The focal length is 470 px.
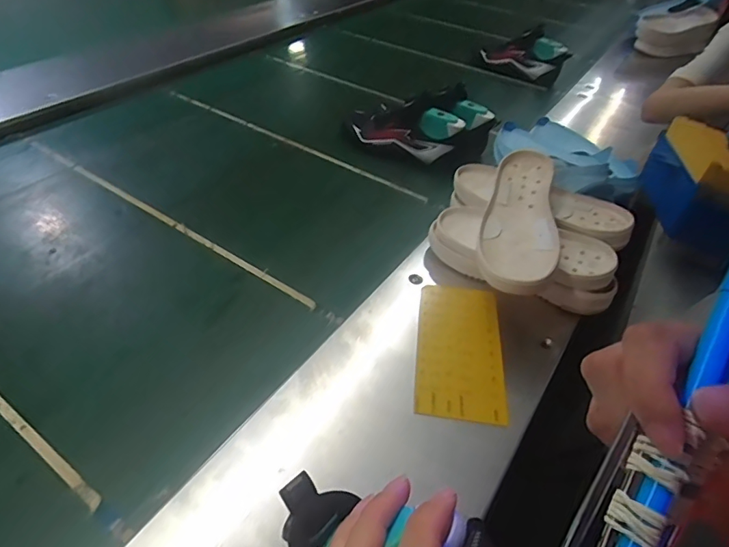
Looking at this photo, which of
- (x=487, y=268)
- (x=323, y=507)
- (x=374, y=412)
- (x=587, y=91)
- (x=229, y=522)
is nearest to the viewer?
(x=323, y=507)

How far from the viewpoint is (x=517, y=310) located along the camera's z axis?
2.007ft

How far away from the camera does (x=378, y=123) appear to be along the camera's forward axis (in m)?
0.89

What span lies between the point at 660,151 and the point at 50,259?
0.88 m

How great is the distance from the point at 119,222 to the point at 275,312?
29.8 cm

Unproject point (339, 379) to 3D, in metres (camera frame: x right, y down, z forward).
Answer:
(-0.027, 0.114, 0.509)

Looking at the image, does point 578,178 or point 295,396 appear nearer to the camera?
point 295,396

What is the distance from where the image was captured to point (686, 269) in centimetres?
69.2

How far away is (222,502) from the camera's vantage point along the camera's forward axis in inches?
16.22

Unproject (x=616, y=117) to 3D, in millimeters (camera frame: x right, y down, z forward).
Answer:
(516, -320, 962)

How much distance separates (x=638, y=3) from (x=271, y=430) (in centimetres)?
201.1

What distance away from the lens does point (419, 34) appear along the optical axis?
4.389 feet

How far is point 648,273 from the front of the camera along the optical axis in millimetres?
719

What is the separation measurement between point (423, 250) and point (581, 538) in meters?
0.52

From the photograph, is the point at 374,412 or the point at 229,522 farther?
the point at 374,412

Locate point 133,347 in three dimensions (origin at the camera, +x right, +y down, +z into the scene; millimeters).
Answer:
(-289, 92, 588)

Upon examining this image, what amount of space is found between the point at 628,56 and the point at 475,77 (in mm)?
400

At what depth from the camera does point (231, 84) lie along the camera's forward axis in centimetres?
130.5

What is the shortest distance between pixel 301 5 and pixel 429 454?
134.3 cm

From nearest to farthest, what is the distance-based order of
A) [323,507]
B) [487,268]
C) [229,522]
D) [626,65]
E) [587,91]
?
[323,507]
[229,522]
[487,268]
[587,91]
[626,65]

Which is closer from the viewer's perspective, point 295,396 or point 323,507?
point 323,507

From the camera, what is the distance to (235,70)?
1261mm

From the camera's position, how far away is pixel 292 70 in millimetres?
1174
